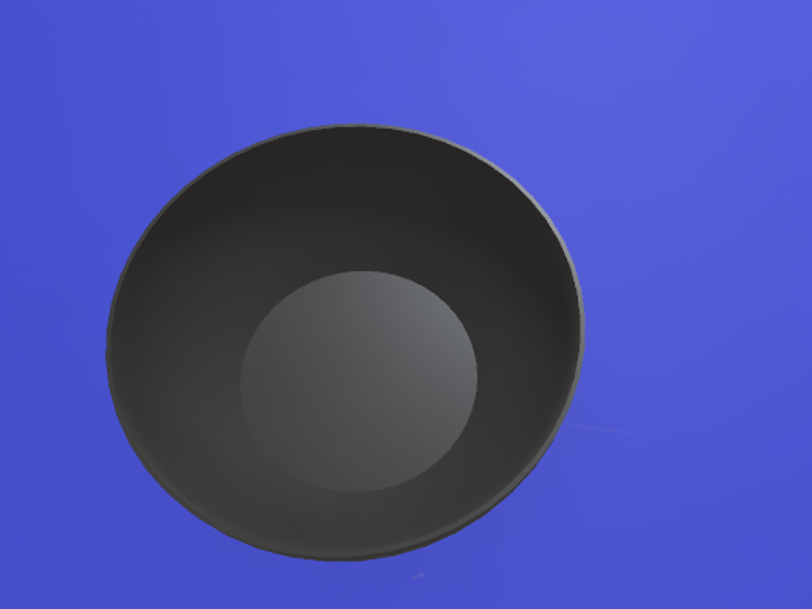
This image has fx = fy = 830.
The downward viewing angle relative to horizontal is 63 degrees.
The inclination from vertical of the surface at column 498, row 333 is 48 degrees.
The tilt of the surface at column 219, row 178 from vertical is 4 degrees.
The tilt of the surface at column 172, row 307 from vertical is 29 degrees.
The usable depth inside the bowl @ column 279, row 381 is 5.3 centimeters.
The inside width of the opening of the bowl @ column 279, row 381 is 14.9 centimeters.
